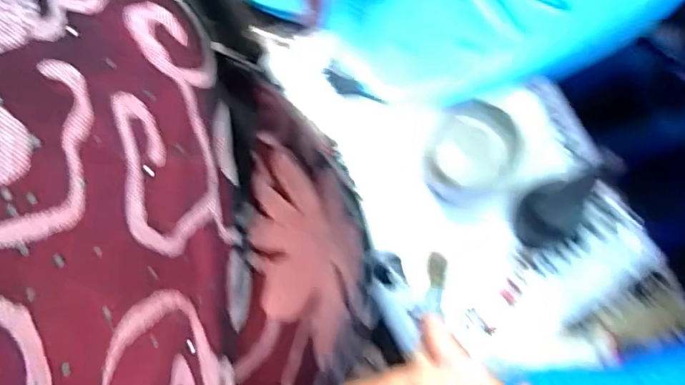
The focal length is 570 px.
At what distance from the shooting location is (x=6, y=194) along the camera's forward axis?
0.650 feet

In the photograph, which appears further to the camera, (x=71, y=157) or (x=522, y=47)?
(x=71, y=157)

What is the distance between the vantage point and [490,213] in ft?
1.736

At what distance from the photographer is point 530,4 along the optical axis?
184mm

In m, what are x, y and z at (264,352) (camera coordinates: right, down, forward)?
(-0.045, 0.094, 0.335)

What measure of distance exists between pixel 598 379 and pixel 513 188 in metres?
0.177

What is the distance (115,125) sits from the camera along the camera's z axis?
0.229 meters

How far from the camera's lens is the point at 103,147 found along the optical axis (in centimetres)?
22.1

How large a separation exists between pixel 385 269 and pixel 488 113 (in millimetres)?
167

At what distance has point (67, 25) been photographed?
0.718ft

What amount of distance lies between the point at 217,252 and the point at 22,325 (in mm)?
94

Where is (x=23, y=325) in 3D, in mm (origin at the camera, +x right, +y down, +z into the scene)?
(-110, 46, 198)

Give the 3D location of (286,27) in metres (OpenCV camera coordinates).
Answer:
(-0.057, -0.168, 0.581)

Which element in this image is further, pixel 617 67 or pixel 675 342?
pixel 617 67

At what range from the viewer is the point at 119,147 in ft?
0.751

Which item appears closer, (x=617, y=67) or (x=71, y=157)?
(x=71, y=157)

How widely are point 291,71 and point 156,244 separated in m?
0.370

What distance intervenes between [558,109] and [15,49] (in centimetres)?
48.5

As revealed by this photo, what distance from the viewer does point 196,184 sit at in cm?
26.2

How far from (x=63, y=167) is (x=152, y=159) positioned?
0.038 m

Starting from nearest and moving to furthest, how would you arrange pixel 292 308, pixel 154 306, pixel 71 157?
pixel 71 157
pixel 154 306
pixel 292 308

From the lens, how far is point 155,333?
233mm

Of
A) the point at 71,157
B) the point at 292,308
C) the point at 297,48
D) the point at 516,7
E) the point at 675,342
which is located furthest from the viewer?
the point at 297,48
